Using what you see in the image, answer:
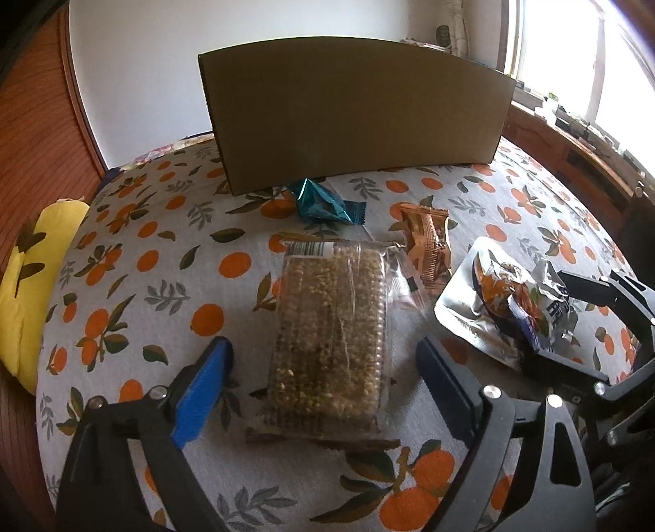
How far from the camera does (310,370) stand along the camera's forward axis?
0.087 meters

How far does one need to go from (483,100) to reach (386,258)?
0.218m

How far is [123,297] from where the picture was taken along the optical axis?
133mm

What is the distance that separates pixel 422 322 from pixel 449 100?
0.194 meters

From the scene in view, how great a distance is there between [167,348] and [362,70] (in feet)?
0.708

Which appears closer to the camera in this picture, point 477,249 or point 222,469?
point 222,469

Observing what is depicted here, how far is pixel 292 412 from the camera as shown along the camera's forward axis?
0.080 m

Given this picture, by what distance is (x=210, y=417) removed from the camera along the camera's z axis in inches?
3.68

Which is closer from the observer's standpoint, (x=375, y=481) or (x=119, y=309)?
(x=375, y=481)

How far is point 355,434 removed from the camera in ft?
0.260

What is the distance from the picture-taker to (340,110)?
159mm

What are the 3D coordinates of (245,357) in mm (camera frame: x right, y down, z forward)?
(-39, 42, 114)

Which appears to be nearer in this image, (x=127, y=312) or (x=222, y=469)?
(x=222, y=469)

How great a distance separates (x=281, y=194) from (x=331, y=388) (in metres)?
0.155

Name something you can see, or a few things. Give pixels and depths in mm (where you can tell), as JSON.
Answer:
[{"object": "upright cardboard box", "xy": [351, 111], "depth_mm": 161}, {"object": "clear-wrapped grain bar pack", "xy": [331, 336]}, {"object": "orange-brown wrapper", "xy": [425, 246], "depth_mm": 137}, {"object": "teal foil packet", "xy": [323, 201], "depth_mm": 159}, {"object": "yellow cushion", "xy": [32, 287]}]

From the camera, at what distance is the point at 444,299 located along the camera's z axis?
12.2 centimetres

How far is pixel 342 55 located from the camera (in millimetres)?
122

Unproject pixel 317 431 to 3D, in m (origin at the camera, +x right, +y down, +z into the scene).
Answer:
(-0.003, 0.058, 0.079)
